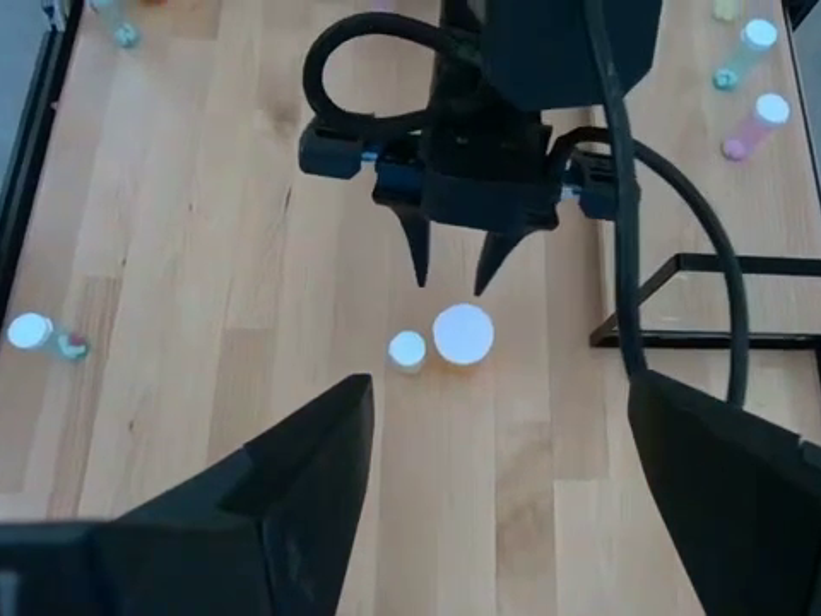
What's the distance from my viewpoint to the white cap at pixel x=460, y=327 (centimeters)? 41.3
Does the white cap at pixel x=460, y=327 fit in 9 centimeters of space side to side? Yes
